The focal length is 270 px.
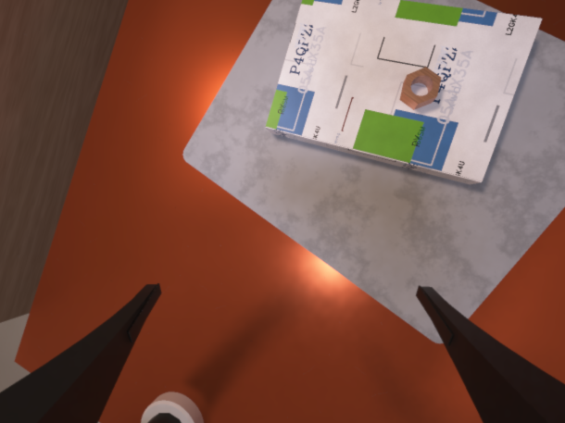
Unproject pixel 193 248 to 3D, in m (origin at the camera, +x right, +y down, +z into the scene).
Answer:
(-0.126, 0.052, 0.374)

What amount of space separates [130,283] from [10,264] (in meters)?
0.301

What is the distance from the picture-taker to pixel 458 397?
303 mm

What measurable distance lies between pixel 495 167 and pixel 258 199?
0.271 metres

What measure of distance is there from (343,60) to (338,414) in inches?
16.73

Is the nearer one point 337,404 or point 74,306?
point 337,404

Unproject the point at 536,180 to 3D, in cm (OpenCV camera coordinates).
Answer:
(26.9, -3.3, 28.5)

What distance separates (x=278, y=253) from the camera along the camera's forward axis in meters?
0.348

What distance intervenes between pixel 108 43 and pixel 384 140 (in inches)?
21.51

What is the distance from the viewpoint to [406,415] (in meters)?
0.316

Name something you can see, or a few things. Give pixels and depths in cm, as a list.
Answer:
- nut (424, 80): 27.7 cm
- book (370, 69): 29.6 cm

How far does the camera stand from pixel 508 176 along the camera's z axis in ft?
0.954

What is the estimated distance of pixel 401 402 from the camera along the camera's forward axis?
0.317m

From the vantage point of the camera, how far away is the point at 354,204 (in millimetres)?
326

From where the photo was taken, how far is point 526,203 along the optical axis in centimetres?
28.8

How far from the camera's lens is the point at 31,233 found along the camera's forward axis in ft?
1.682

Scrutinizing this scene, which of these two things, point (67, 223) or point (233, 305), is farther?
point (67, 223)

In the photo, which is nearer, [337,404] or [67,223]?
[337,404]
